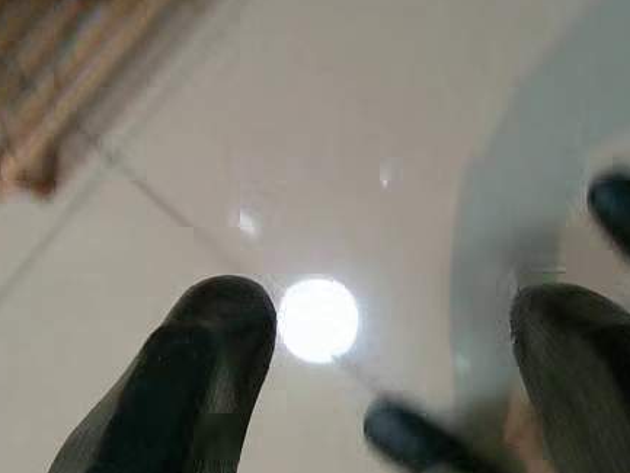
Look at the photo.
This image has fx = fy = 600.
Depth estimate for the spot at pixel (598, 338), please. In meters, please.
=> It's roughly 0.07 meters from the lens.
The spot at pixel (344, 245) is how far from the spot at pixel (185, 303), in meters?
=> I get 0.61 meters.
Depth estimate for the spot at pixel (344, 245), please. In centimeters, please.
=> Depth: 70 centimeters.
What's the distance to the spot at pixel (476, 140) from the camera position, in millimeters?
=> Roughly 695 millimeters.
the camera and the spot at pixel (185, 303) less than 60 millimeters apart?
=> No.
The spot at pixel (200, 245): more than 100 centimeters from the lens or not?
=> No.
